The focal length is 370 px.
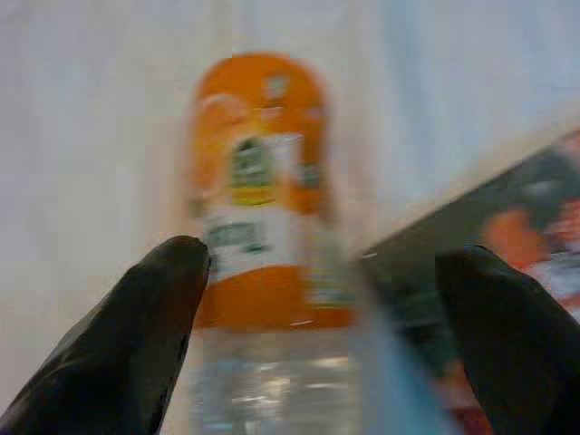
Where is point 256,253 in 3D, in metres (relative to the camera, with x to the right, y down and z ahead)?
(-0.010, 0.011, 0.113)

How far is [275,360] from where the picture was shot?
111 millimetres

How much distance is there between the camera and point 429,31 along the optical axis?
0.18 m

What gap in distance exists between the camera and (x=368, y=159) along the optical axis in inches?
6.22

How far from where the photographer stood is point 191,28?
191 mm

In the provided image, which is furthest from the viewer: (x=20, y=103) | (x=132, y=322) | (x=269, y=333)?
(x=20, y=103)

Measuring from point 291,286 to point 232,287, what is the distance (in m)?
0.02

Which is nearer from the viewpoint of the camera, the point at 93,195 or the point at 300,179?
the point at 300,179

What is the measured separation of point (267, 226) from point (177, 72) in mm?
113

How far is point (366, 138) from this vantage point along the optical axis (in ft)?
0.53

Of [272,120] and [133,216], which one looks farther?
[133,216]

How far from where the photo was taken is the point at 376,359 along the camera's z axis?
12.8 centimetres

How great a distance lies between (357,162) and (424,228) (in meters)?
0.04

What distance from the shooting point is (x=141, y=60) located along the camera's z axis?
0.617ft

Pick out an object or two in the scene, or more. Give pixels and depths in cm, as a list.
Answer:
- bottle (262,227): 11.4 cm

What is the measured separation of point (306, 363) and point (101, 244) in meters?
0.10

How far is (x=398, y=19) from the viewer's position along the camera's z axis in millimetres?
182

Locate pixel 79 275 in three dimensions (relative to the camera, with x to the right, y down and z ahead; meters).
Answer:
(-0.088, 0.024, 0.153)
